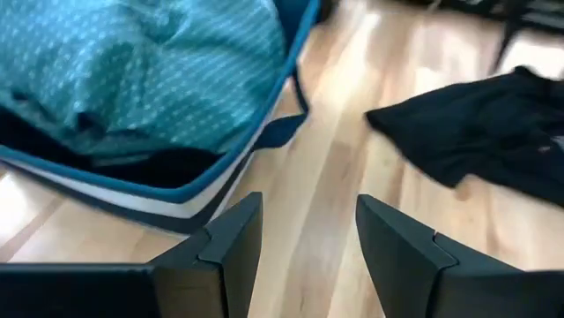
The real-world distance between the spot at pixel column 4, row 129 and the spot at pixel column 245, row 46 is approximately 21.6 cm.
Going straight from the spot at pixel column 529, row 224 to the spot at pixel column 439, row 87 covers 21.6 cm.
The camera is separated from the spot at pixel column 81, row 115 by 18.1 cm.
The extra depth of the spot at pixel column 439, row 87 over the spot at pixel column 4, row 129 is 23.6 cm.
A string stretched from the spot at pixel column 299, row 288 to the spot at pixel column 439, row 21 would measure 54.6 cm.
